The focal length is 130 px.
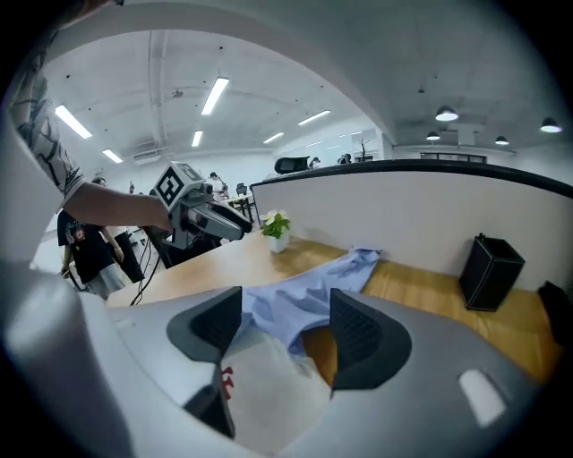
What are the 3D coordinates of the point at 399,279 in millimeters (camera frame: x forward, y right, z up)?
(245, 261, -129)

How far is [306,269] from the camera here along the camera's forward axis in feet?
1.16

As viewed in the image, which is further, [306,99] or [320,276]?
[306,99]

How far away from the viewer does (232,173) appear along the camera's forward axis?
5161 millimetres

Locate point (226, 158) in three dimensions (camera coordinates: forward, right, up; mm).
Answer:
(4979, -2471, 2670)

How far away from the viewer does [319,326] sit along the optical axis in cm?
19.6

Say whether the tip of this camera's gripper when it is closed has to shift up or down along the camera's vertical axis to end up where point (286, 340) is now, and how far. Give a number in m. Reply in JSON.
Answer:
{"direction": "down", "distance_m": 0.122}

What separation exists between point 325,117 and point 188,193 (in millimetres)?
5768

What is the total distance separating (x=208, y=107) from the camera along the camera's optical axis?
6.692 ft

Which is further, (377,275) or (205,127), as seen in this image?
(205,127)

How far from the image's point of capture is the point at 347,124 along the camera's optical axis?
3.78m

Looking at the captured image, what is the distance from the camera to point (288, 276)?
0.34 metres

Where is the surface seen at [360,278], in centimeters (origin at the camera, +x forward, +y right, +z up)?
(27.8, 17.2, -12.8)

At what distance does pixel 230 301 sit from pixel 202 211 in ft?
0.63

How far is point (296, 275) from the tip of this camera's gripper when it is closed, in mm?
248

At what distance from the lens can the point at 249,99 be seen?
2.95 m

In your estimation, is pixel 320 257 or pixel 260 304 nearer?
pixel 260 304

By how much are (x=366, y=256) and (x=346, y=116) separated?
537.1 cm

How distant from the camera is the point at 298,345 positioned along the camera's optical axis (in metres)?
0.15

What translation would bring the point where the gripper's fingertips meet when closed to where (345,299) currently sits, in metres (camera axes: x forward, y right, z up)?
(-0.034, 0.043, 0.007)

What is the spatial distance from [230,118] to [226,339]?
5.36 metres

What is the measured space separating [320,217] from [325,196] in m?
0.08

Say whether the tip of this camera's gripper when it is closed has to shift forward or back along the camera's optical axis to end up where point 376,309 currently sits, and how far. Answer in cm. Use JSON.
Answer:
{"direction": "back", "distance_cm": 5.4}

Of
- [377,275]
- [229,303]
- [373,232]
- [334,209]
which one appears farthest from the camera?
[334,209]

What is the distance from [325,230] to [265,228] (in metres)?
0.20

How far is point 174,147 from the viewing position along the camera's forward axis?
12.203 feet

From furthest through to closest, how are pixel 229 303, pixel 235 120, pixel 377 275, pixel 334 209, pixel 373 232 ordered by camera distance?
pixel 235 120 > pixel 334 209 > pixel 373 232 > pixel 377 275 > pixel 229 303
